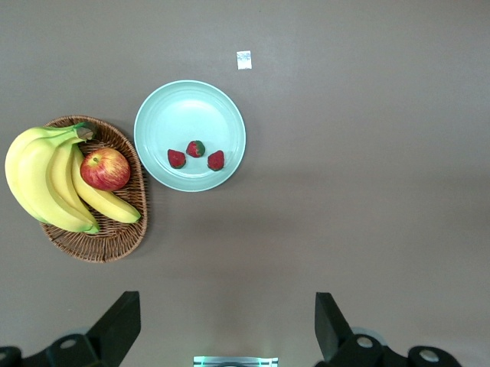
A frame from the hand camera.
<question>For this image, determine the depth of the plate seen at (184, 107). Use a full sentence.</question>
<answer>In this image, the depth of the plate seen at (184, 107) is roughly 53.3 cm.</answer>
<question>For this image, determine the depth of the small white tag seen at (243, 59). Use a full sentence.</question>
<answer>In this image, the depth of the small white tag seen at (243, 59) is roughly 51.9 cm.</answer>
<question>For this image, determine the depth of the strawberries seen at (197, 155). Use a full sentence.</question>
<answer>In this image, the depth of the strawberries seen at (197, 155) is roughly 53.2 cm.</answer>
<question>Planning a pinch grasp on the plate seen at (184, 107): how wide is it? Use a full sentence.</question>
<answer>Measured across, the plate seen at (184, 107) comes to 20.1 cm.</answer>
